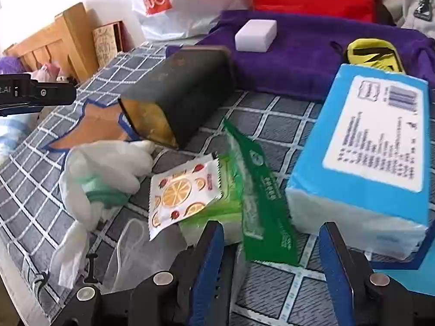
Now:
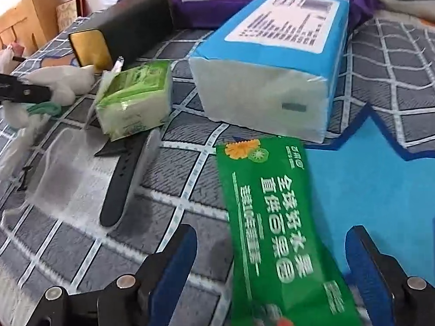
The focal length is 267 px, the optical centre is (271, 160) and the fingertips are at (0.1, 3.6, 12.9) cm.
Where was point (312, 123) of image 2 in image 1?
[401, 249]
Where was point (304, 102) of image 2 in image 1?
[398, 237]
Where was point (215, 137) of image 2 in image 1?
[307, 257]
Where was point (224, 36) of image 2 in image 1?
[321, 159]
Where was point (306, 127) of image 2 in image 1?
[394, 250]
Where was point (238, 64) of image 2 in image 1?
[343, 205]
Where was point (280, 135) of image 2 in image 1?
[367, 252]
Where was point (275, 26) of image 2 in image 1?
[372, 144]
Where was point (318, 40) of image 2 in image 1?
[417, 169]
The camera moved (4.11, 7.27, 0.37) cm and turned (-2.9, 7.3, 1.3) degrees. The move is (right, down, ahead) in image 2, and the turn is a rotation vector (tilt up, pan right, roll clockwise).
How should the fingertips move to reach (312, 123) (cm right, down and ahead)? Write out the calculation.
Same point in image 1: (401, 249)
Lens distortion: too large to triangulate
Depth ≈ 16.4 cm
Right of the camera = (x − centre x) × depth / focal length = (312 − 271) × 16.4 / 267 = 2.5 cm
Down from the camera = (y − centre y) × depth / focal length = (123 − 160) × 16.4 / 267 = -2.3 cm
From the fingertips = (right, down, depth) − fingertips = (2.5, -2.3, 16.4) − (0.1, 3.6, 12.9) = (2.4, -5.9, 3.5) cm
If I closed now, would that point be between the fingertips? no
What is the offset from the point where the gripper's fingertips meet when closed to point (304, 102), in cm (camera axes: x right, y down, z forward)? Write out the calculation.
Same point in image 1: (398, 237)
Lens distortion: too large to triangulate
Depth ≈ 15.3 cm
Right of the camera = (x − centre x) × depth / focal length = (304 − 271) × 15.3 / 267 = 1.9 cm
Down from the camera = (y − centre y) × depth / focal length = (102 − 160) × 15.3 / 267 = -3.3 cm
From the fingertips = (right, down, depth) − fingertips = (1.9, -3.3, 15.3) − (0.1, 3.6, 12.9) = (1.8, -6.9, 2.4) cm
If I closed now, would that point be between the fingertips? no
